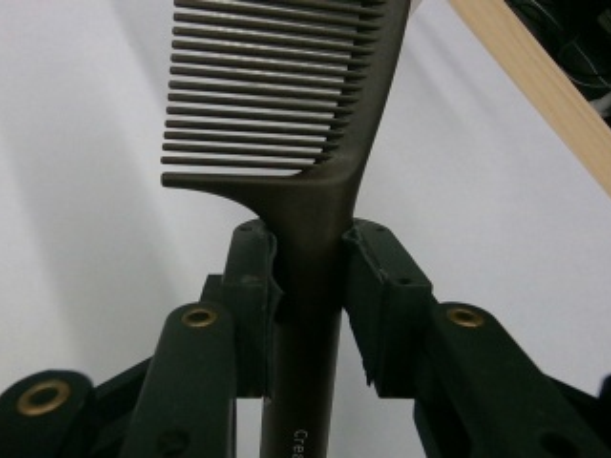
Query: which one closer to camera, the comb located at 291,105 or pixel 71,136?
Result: comb located at 291,105
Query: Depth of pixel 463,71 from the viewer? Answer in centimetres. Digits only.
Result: 28.8
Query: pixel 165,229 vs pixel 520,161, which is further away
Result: pixel 520,161
